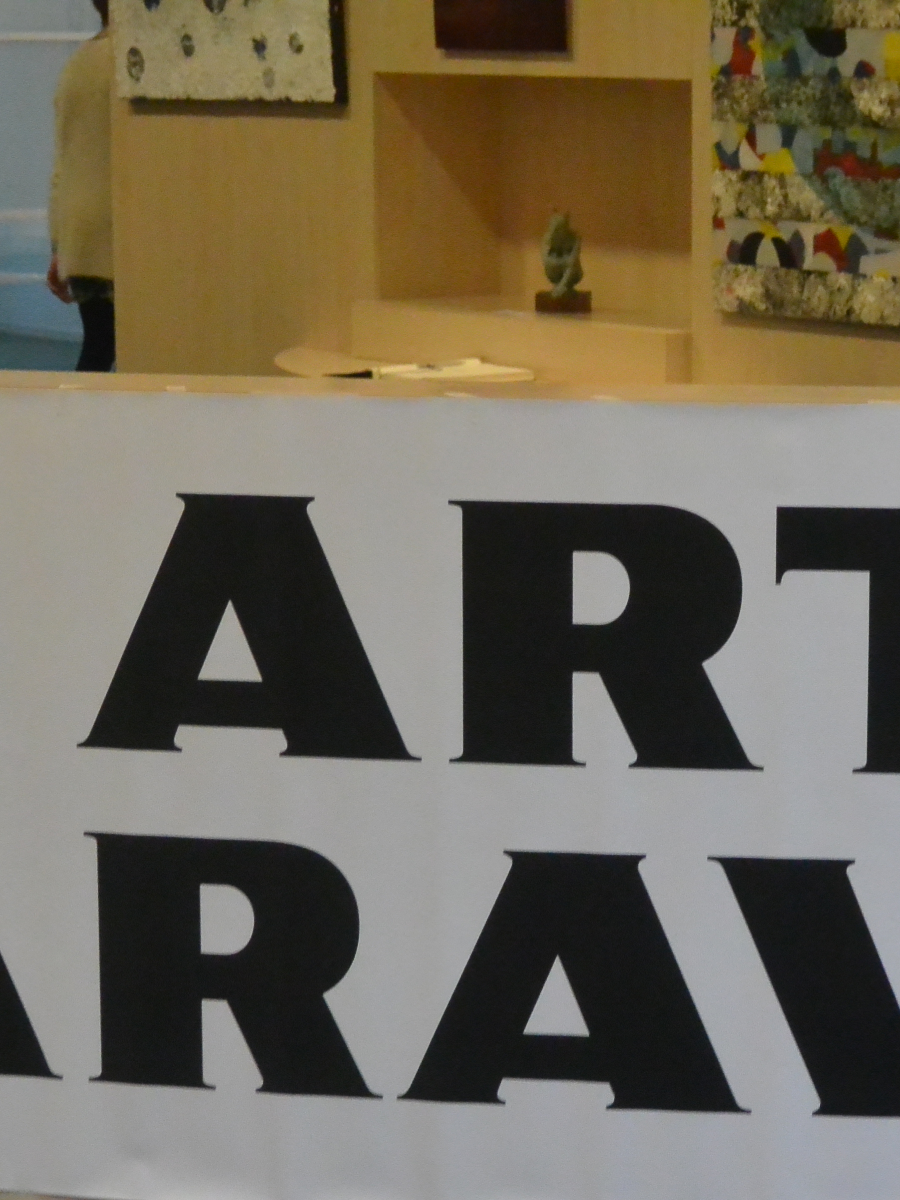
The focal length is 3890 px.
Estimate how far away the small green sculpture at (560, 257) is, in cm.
730.0
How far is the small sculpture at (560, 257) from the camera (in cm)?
730.0
